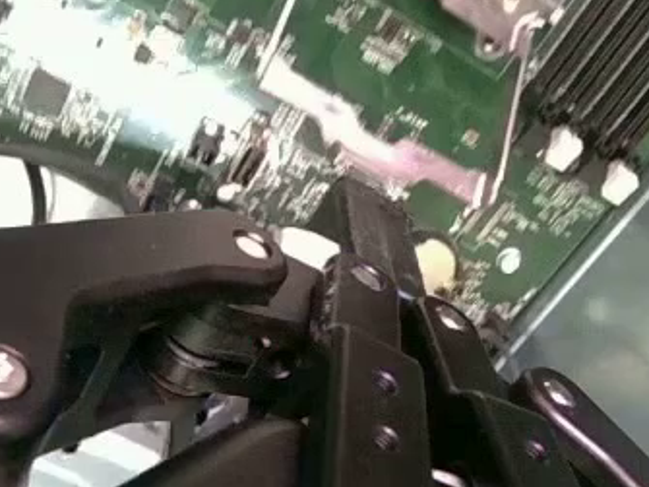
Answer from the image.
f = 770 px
Query: Quick sanity check: the spot at (175, 379) more than 4 cm out from the camera?
Result: Yep
Query: What distance separates the spot at (268, 198) from the camera?
Result: The depth is 23.5 cm.
Query: The spot at (202, 189) and the spot at (555, 456): which one is nearer to the camera?
Result: I'd say the spot at (555, 456).
